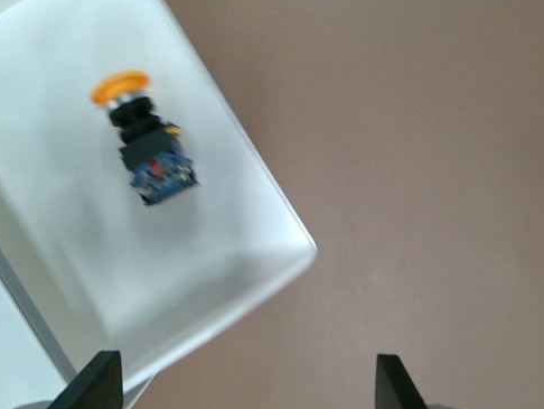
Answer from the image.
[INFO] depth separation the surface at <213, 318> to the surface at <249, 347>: 9 inches
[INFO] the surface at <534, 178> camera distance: 19 inches
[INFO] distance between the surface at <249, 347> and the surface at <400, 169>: 11 inches
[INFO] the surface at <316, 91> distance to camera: 20 inches
